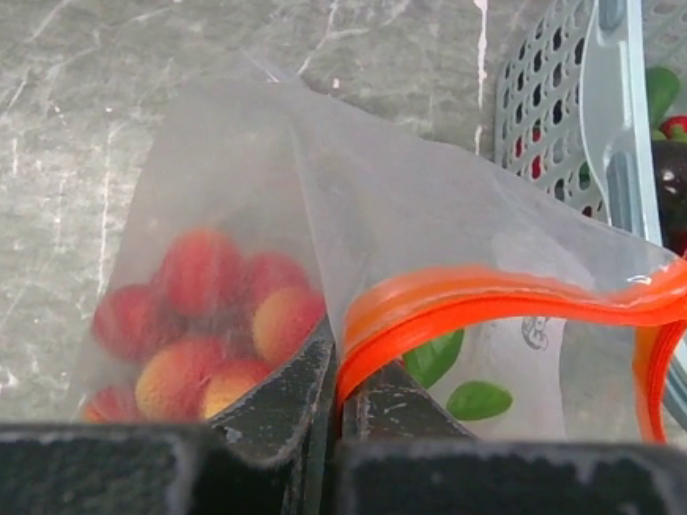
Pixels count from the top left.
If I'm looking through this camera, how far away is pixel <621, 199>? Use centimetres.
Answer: 23.1 centimetres.
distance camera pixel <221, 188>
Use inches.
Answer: 13.6 inches.
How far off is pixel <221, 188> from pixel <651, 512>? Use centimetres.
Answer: 33.0 centimetres.
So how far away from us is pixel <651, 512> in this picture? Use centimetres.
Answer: 3.1 centimetres.
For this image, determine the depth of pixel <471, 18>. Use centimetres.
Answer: 43.2 centimetres.
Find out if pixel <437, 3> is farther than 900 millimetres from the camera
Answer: No.
